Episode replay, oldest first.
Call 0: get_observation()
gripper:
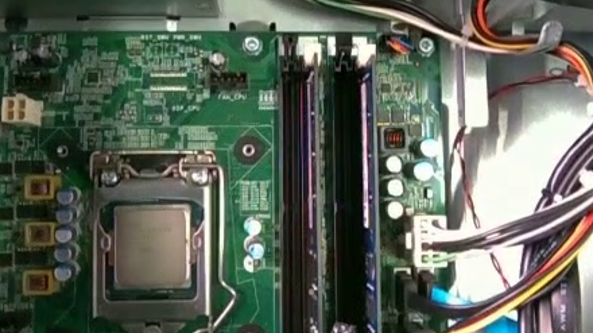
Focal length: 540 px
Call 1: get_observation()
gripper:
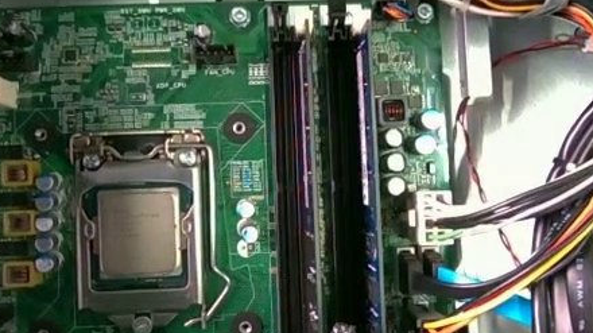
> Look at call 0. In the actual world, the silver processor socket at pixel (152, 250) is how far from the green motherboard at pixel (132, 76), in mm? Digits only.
71
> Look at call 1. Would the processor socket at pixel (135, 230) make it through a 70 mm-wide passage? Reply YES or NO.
YES
